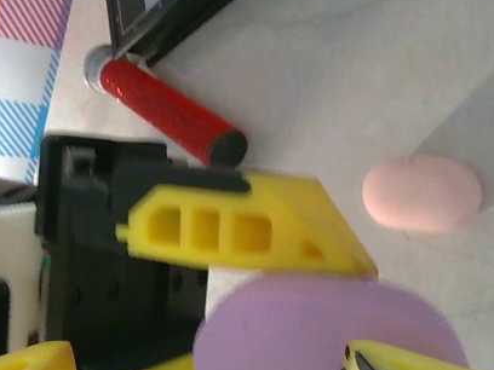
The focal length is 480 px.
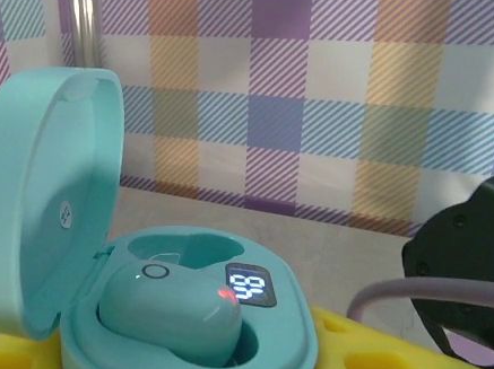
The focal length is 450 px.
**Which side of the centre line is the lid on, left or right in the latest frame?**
left

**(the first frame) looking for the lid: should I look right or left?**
right

